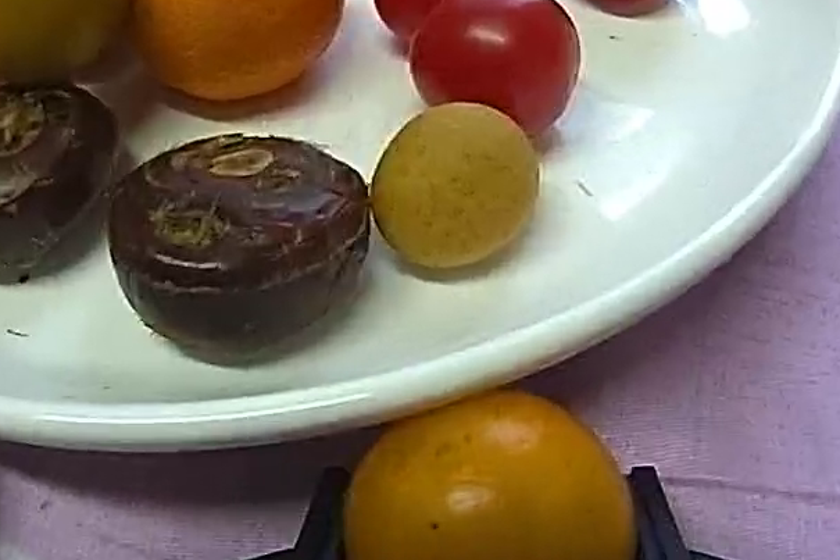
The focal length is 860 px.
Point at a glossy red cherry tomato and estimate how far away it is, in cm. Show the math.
Pixel: (499, 46)
Endpoints: (420, 26), (577, 75)
Size in the image = √((577 − 420)² + (75 − 26)²) = 164 px
Real size ≈ 3.0 cm
Distance = focal length × real size / size in the image = 860 × 3.0 / 164 = 15.7 cm
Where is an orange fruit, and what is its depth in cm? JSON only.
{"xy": [490, 517], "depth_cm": 9.3}
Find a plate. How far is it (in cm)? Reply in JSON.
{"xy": [707, 103], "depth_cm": 16.4}
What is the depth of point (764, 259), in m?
0.16
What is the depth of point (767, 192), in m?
0.12
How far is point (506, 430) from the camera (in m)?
0.10
